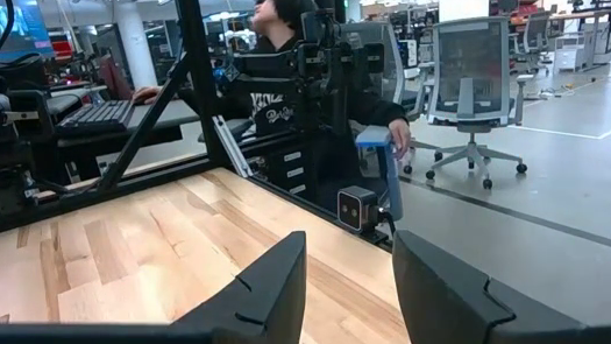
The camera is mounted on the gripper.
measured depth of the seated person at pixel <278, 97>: 998 millimetres
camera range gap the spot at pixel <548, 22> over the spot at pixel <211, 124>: 3698 millimetres
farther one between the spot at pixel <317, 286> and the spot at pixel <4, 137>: The spot at pixel <4, 137>
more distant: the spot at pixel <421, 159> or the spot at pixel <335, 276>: The spot at pixel <421, 159>
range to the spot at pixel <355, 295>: 359 millimetres
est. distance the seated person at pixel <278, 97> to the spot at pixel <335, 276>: 686 millimetres
